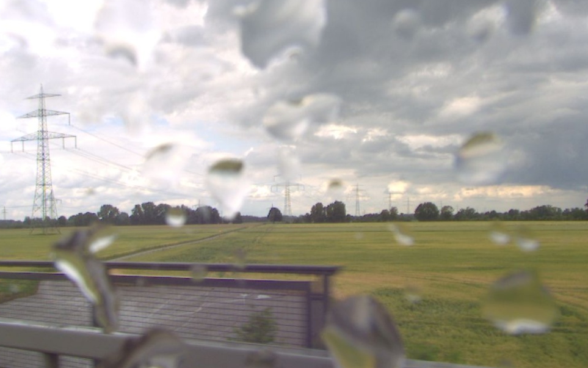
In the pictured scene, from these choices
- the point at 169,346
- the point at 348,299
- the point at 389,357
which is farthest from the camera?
the point at 348,299

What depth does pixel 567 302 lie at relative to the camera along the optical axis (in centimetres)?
3842

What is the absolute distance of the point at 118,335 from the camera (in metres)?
4.71

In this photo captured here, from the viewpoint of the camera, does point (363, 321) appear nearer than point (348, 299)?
Yes

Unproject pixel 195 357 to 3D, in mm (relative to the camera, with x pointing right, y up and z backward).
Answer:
(-4586, -7743, -27050)

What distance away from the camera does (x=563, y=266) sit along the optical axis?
210ft

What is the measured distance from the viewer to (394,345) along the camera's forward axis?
24.2 meters

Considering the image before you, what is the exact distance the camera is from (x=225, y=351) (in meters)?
27.8

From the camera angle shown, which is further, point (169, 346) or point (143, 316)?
point (169, 346)

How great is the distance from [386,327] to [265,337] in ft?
72.3

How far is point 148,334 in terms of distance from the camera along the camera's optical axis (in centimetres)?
457

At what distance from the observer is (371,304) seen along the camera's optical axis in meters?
36.5

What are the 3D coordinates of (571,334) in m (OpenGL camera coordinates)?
(12.32, -6.49, -27.70)

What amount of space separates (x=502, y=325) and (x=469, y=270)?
103 ft

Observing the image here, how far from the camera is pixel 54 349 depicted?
94.1 feet

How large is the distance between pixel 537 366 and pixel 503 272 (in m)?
36.8

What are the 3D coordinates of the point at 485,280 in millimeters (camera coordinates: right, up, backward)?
(15688, -7782, -50867)

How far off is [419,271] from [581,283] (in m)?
15.1

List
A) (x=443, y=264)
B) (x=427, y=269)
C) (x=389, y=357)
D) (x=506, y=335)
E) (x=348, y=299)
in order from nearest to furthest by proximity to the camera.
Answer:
(x=389, y=357) < (x=506, y=335) < (x=348, y=299) < (x=427, y=269) < (x=443, y=264)

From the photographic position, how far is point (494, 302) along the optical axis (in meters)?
37.1

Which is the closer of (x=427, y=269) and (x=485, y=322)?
(x=485, y=322)

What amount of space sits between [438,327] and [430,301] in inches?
374

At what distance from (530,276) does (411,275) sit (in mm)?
9918
